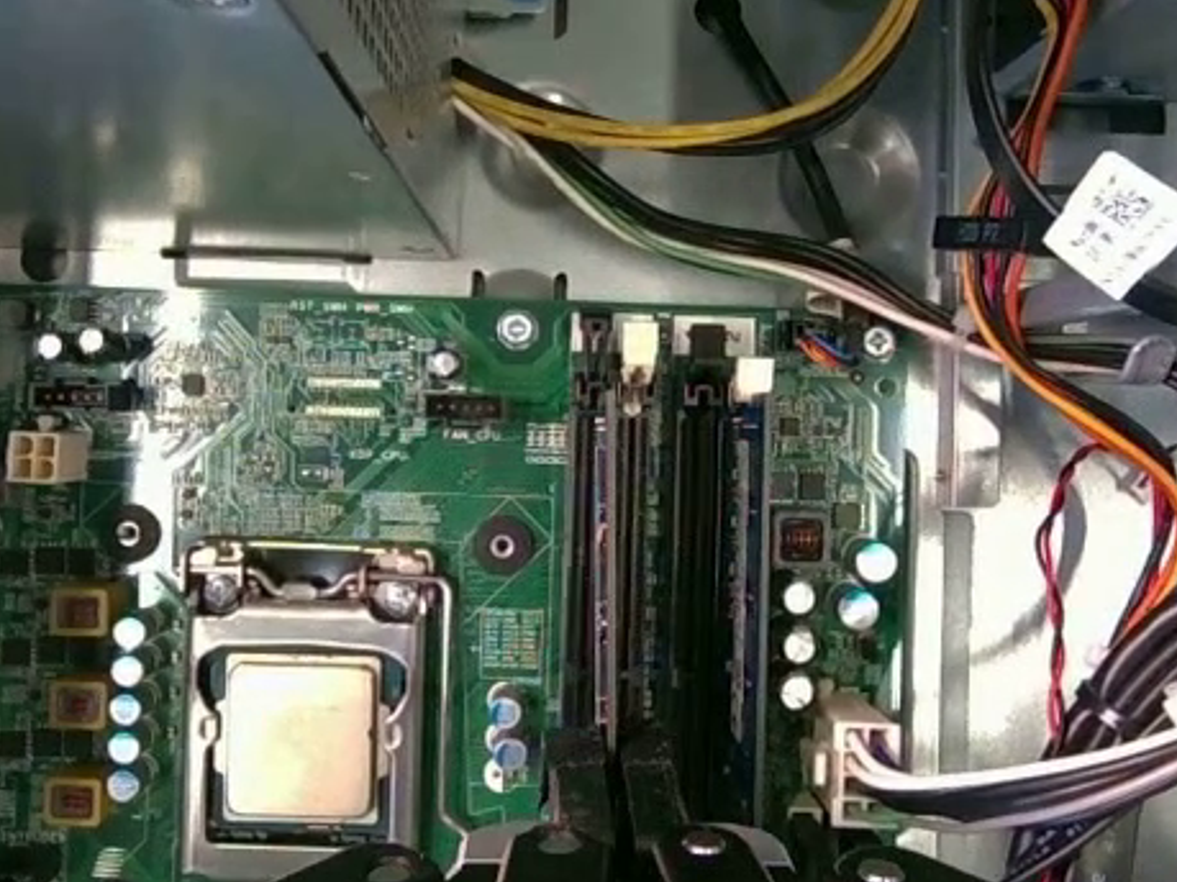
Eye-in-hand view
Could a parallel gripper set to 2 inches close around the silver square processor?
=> Yes.
